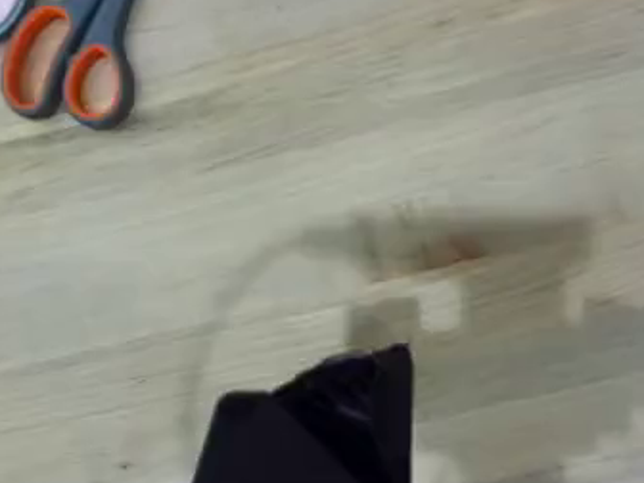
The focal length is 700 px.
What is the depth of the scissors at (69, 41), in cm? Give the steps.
Real size ~ 6.6 cm
Opposite edges: (12, 37), (123, 45)
Size in the image = sqrt((123 - 12)**2 + (45 - 37)**2) = 111 px
Distance from the camera = focal length * real size / size in the image = 700 * 6.6 / 111 = 41.6 cm
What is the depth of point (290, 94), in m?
0.432
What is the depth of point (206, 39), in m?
0.432
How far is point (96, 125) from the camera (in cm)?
42.6
